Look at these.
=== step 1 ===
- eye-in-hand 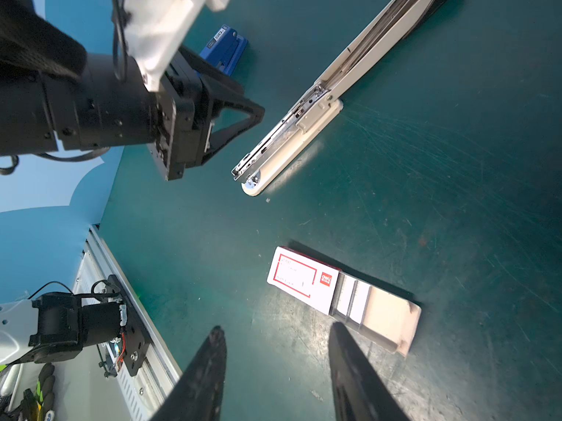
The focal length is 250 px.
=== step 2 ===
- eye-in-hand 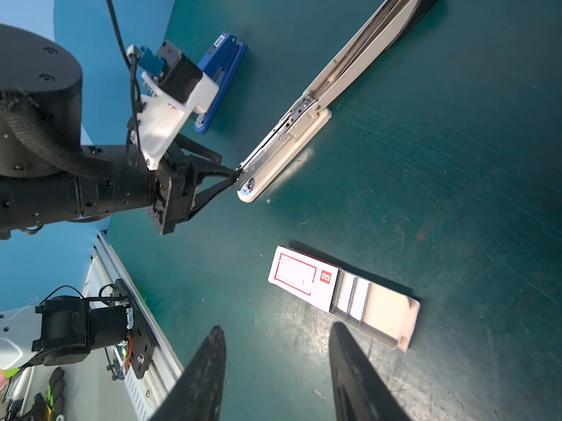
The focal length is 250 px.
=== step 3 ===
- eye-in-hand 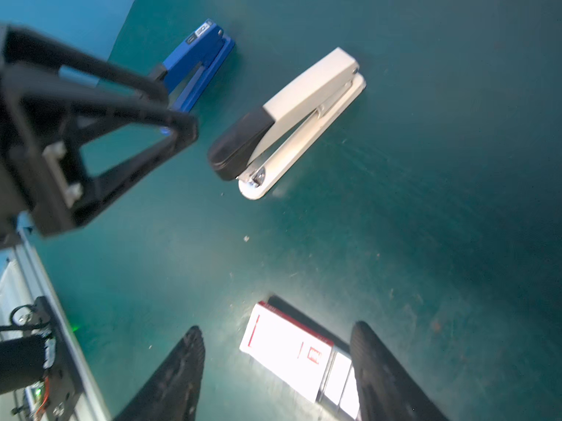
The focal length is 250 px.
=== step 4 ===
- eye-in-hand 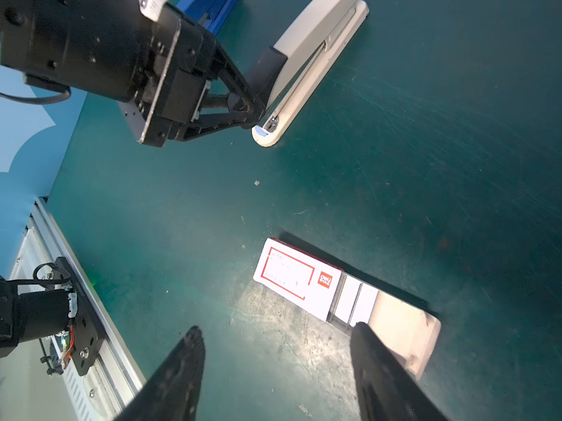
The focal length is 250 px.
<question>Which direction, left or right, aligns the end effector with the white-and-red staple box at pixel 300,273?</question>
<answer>Right, I think.</answer>
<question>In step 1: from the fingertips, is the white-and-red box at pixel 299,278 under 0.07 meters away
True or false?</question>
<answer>false</answer>
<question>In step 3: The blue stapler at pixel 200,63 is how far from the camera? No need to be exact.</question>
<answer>Estimated at 0.33 meters.</answer>
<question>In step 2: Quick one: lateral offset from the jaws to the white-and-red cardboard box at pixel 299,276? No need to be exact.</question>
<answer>It's 0.03 meters to the right.</answer>
